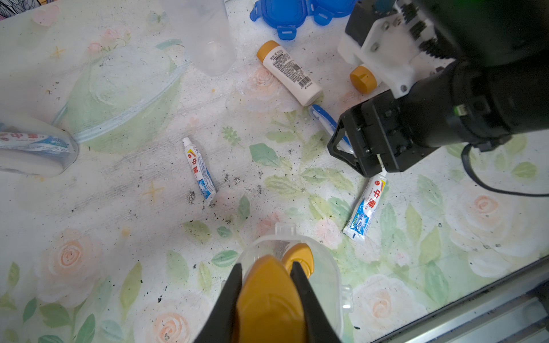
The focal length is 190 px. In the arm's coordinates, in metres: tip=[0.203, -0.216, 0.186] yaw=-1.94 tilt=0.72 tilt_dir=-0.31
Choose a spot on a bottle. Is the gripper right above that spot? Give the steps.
Bottle: at (268, 299)
Spot straight below the gripper: (268, 274)
Gap right in the image ≈ 0.002 m
Gap up in the image ≈ 0.000 m
Image right, in the arm's axes = (cos(yaw), sin(yaw)) = (cos(-1.94), sin(-1.94)) = (-0.361, -0.933)
Image up, in the arm's axes = (-sin(yaw), cos(yaw)) = (0.933, -0.361)
Move = gap right · image right + gap up · image up = 0.002 · (-0.361, -0.933) + 0.000 · (0.933, -0.361) = (-0.001, -0.002) m
New position = tip + move = (0.203, -0.216) + (-0.001, -0.002) = (0.202, -0.218) m
Distance to move = √((-0.001)² + (-0.002)²) = 0.002 m
Lined up (within 0.02 m)? 0.002 < 0.02, so yes
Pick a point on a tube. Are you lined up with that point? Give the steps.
Tube: at (198, 169)
Spot straight below the gripper: (268, 274)
Gap right in the image ≈ -0.107 m
Gap up in the image ≈ 0.089 m
Image right, in the arm's axes = (cos(yaw), sin(yaw)) = (cos(-1.94), sin(-1.94)) = (-0.361, -0.933)
Image up, in the arm's axes = (-sin(yaw), cos(yaw)) = (0.933, -0.361)
Move = gap right · image right + gap up · image up = -0.107 · (-0.361, -0.933) + 0.089 · (0.933, -0.361) = (0.122, 0.068) m
New position = tip + move = (0.203, -0.216) + (0.122, 0.068) = (0.325, -0.148) m
Distance to move = √(0.122² + 0.068²) = 0.140 m
Lined up (within 0.02 m)? 0.140 ≥ 0.02, so no
